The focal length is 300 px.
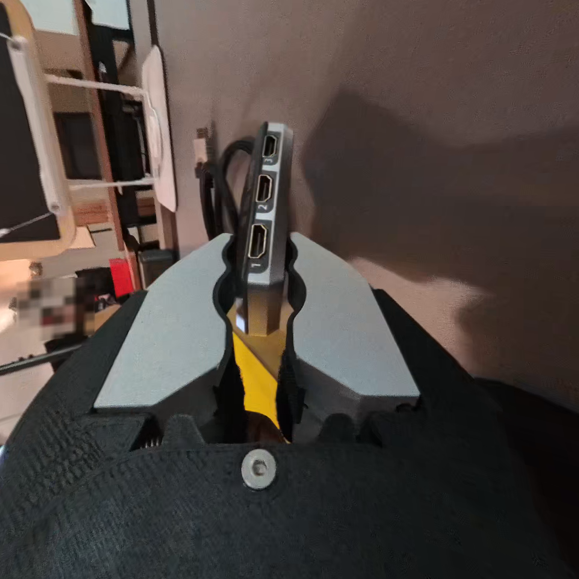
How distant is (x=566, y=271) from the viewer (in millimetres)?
89

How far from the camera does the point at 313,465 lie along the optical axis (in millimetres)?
54

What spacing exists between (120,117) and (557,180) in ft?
6.048

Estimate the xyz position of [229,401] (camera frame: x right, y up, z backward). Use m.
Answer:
(-0.032, -0.055, -0.157)

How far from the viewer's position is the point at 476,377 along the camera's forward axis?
4.67 inches

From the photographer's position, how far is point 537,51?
0.264 ft

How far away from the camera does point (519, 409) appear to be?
0.331 feet

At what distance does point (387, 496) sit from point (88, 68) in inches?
70.37

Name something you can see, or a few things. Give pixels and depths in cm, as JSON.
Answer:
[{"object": "grey-brown tabletop", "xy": [409, 56], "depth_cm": 10.7}, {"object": "slim dark-grey metal HDMI switch", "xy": [264, 212], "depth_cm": 11.3}]

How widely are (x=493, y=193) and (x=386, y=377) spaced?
69 mm

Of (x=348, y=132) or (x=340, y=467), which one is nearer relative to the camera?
(x=340, y=467)

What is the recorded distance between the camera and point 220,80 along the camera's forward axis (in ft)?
0.769

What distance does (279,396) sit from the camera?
0.703 ft

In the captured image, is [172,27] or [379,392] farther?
[172,27]

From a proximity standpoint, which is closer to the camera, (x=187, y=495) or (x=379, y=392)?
(x=187, y=495)

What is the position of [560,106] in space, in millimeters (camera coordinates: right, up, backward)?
(69, 48, -80)

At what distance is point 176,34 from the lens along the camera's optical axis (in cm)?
29.8

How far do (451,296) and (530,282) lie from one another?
0.081ft
